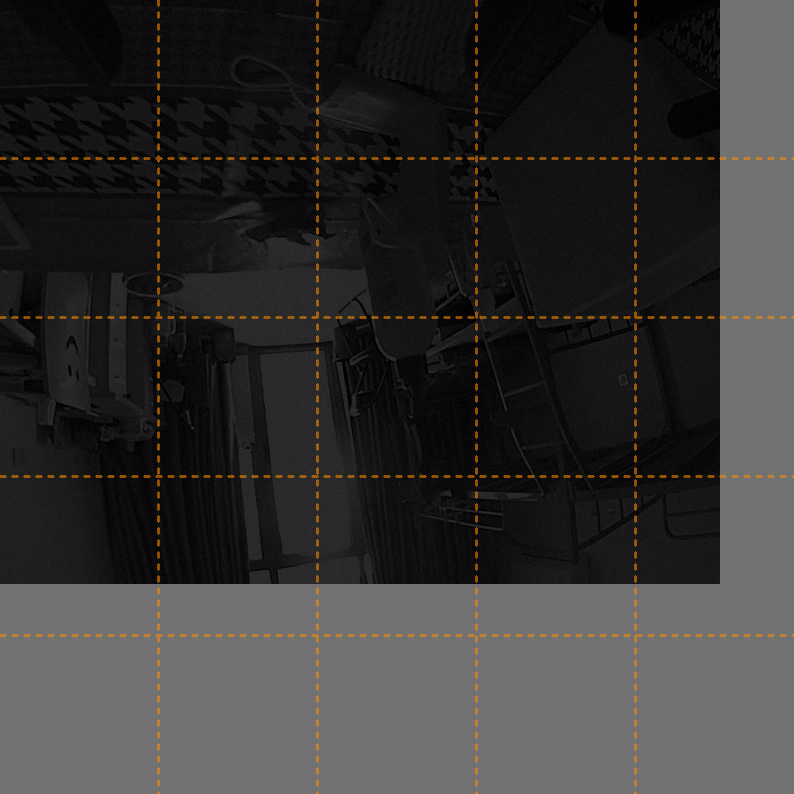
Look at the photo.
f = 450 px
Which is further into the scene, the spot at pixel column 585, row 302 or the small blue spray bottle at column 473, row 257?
The small blue spray bottle at column 473, row 257.
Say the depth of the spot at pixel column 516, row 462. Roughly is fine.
3490 mm.
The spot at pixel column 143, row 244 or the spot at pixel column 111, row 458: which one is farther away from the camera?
The spot at pixel column 111, row 458.
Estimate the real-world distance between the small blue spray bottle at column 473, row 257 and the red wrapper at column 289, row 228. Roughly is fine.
199 mm.
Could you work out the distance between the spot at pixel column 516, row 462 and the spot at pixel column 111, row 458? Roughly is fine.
3283 mm.
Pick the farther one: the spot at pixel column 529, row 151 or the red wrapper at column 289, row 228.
The red wrapper at column 289, row 228.
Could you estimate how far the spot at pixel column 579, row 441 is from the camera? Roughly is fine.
3039 mm.
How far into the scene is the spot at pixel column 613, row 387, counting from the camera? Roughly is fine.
2739 mm.
